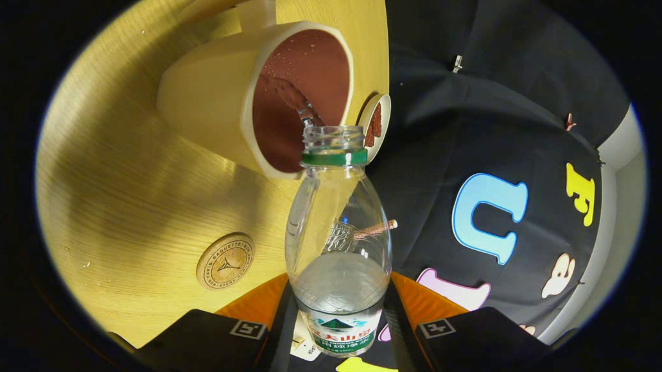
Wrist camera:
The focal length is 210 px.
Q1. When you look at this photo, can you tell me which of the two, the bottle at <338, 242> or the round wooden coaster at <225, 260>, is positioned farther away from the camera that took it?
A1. round wooden coaster

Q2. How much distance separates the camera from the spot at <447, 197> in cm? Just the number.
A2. 61.3

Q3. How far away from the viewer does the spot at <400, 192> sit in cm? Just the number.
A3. 66.0

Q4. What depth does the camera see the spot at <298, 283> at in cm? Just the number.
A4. 9.7

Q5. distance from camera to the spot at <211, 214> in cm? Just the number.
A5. 18.7

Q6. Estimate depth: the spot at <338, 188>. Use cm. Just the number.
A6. 9.2

